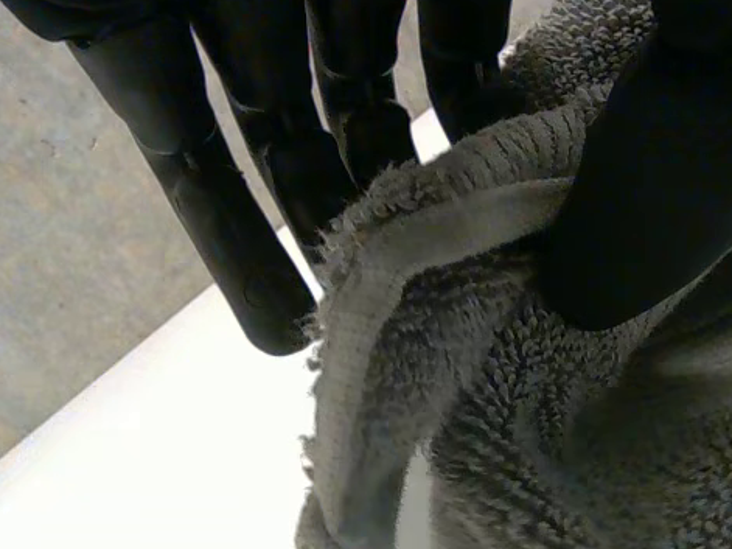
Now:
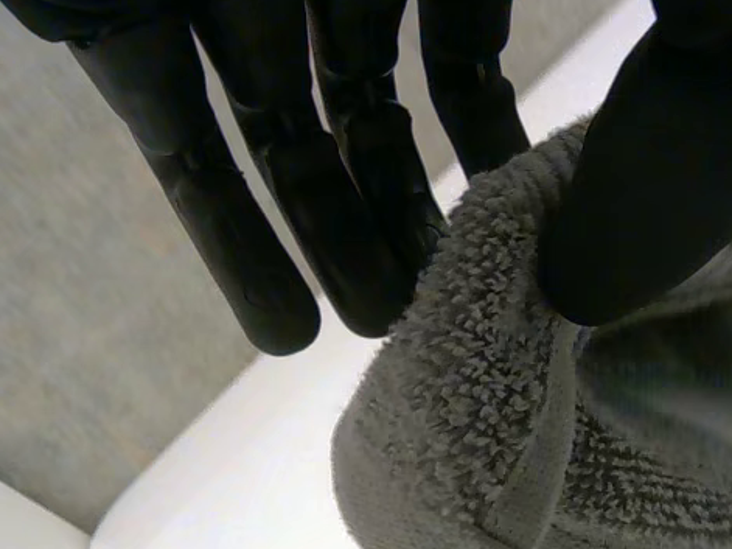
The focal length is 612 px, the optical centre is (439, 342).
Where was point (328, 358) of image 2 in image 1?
[204, 338]
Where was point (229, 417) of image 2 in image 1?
[99, 398]
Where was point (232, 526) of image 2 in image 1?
[40, 528]
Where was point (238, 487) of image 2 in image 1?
[67, 480]
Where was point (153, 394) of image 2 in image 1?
[22, 365]
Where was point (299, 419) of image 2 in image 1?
[151, 405]
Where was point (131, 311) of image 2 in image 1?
out of view
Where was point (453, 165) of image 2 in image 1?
hidden
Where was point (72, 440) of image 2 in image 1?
out of view
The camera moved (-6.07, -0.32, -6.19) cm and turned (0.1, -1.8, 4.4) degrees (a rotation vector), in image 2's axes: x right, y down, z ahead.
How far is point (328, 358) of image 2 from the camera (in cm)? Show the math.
In image 1: (204, 338)
Lens distortion: small
Corrected for the turn = (204, 338) rotated by (-0.1, 1.8, -4.4) degrees = (226, 356)
Disparity in x = 226 − 328 = -102 px
Pixels from centre = 226 − 439 = -213 px
Depth = (focal length × move right − pixels from centre × move ahead) / disparity = (612 × (-6.07) − (-213) × (-6.19)) / (-102) = (-3714.84 − 1318.47) / (-102) = -5033.31 / (-102) = 49.3 cm
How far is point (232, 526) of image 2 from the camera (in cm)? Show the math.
In image 1: (40, 528)
Lens distortion: small
Corrected for the turn = (40, 528) rotated by (-0.1, 1.8, -4.4) degrees = (82, 554)
Disparity in x = 82 − 232 = -150 px
Pixels from centre = 82 − 439 = -357 px
Depth = (focal length × move right − pixels from centre × move ahead) / disparity = (612 × (-6.07) − (-357) × (-6.19)) / (-150) = (-3714.84 − 2209.83) / (-150) = -5924.67 / (-150) = 39.5 cm
